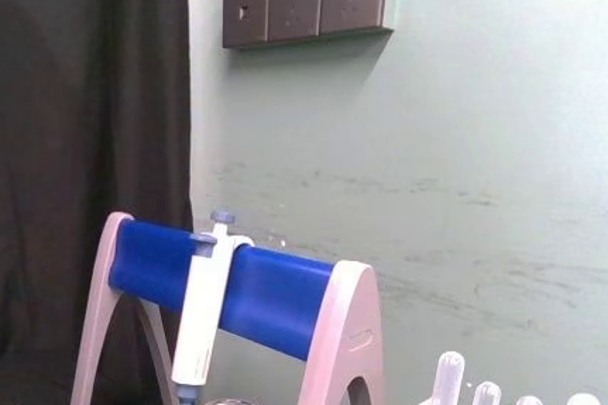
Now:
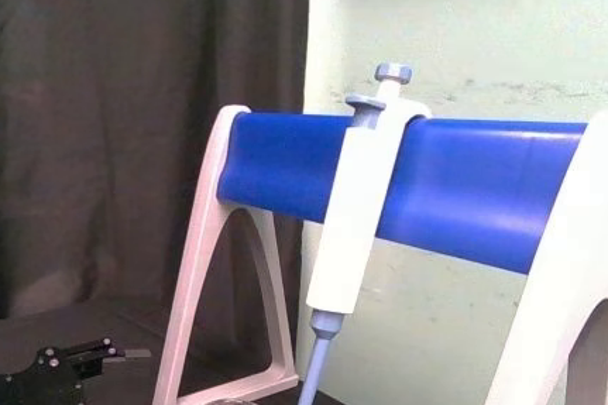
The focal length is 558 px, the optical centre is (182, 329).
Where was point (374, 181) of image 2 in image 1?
[212, 293]
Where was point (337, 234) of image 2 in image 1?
[188, 330]
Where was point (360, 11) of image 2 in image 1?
[231, 109]
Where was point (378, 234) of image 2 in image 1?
[220, 327]
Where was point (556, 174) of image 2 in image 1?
[318, 298]
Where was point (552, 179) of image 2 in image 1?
[317, 300]
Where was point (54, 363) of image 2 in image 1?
out of view
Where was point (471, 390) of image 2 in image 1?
out of view
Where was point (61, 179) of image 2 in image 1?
out of view
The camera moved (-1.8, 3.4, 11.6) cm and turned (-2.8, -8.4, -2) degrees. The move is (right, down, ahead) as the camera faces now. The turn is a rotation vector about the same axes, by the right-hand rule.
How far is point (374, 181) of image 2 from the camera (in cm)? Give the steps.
Match in image 1: (212, 293)
Lens distortion: small
With the camera's turn undone = (212, 293) rotated by (2.8, 8.4, 2) degrees = (297, 267)
Disparity in y = 267 − 181 = 86 px
Pixels from centre = 267 − 329 = -62 px
Depth = (focal length × move down − pixels from centre × move ahead) ÷ disparity = (558 × 3.4 − (-62) × 11.6) ÷ 86 = (1897.2 − (-719.2)) ÷ 86 = 2616.4 ÷ 86 = 30.4 cm
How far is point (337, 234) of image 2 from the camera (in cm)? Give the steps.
Match in image 1: (188, 330)
Lens distortion: small
With the camera's turn undone = (188, 330) rotated by (2.8, 8.4, 2) degrees = (271, 304)
Disparity in y = 304 − 234 = 70 px
Pixels from centre = 304 − 329 = -25 px
Depth = (focal length × move down − pixels from centre × move ahead) ÷ disparity = (558 × 3.4 − (-25) × 11.6) ÷ 70 = (1897.2 − (-290)) ÷ 70 = 2187.2 ÷ 70 = 31.2 cm
